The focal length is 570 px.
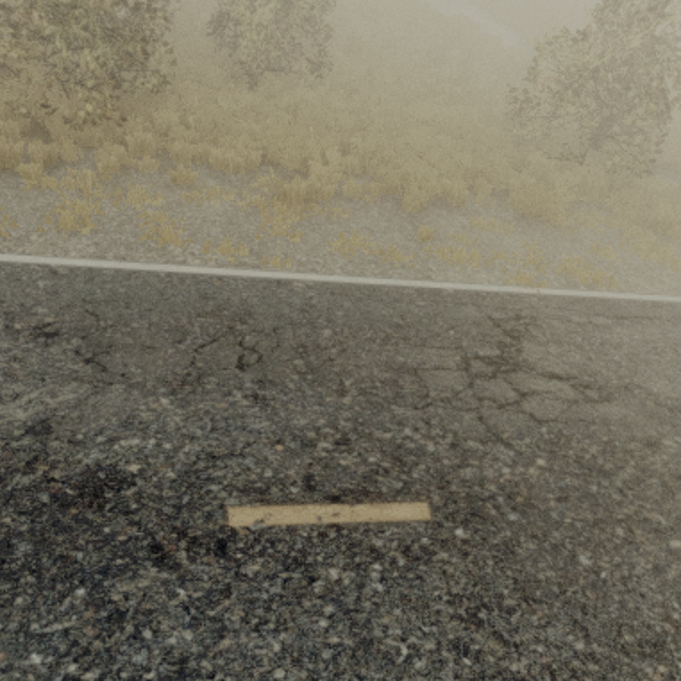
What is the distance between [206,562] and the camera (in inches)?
174

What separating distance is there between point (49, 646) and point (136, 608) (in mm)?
569

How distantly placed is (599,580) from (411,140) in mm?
9213

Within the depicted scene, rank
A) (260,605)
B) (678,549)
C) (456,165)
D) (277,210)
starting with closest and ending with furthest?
(260,605) < (678,549) < (277,210) < (456,165)

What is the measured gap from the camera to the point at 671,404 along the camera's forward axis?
6.87m

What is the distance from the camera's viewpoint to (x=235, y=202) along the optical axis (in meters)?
9.10

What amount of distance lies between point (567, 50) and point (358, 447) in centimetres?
1108

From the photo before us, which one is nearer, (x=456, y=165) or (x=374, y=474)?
(x=374, y=474)

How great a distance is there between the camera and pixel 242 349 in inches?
248

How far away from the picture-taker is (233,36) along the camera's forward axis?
45.1 feet

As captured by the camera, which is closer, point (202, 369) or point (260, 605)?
point (260, 605)

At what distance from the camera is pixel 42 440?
4953 millimetres

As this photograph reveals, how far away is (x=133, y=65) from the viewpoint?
403 inches

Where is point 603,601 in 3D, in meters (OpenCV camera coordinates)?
(2.19, 2.17, 4.79)

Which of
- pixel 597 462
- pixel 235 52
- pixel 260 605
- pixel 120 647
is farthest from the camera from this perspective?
pixel 235 52

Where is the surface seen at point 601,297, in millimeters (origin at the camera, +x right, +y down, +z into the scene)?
(3940, -658, 8642)

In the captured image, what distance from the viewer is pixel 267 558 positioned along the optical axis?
14.9 feet

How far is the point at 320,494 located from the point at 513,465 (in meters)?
2.01

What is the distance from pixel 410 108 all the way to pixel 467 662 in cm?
1173

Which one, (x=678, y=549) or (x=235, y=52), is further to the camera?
(x=235, y=52)

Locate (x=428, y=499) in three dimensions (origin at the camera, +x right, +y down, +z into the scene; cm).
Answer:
(79, 144, 521)

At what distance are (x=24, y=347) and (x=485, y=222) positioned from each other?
7313 millimetres

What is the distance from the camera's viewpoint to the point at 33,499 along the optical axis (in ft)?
14.9
